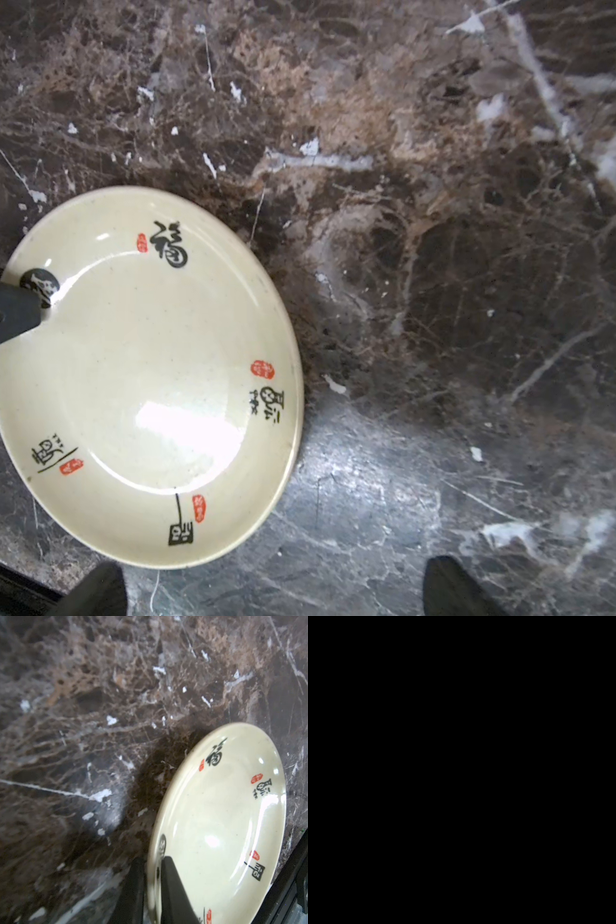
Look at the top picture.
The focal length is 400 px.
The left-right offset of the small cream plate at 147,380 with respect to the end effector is 5.6 cm left.
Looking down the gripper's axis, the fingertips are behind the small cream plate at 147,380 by 9.5 cm.
